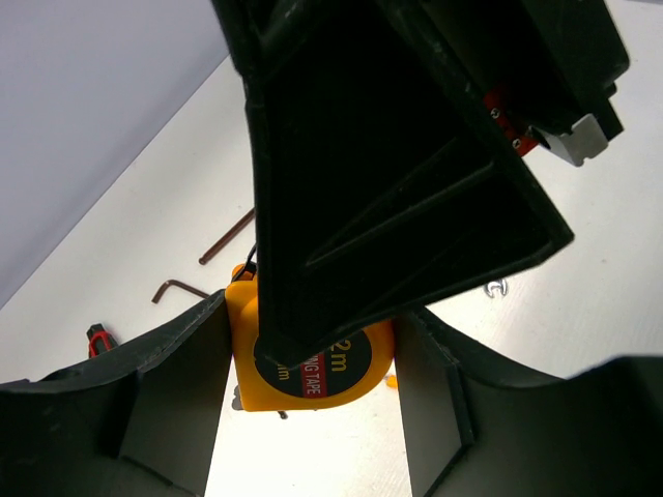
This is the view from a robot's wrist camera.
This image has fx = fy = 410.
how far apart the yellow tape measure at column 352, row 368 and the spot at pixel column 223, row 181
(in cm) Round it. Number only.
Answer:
45
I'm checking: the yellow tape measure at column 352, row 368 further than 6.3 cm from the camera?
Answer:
Yes
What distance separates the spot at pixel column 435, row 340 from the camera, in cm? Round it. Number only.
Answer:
10
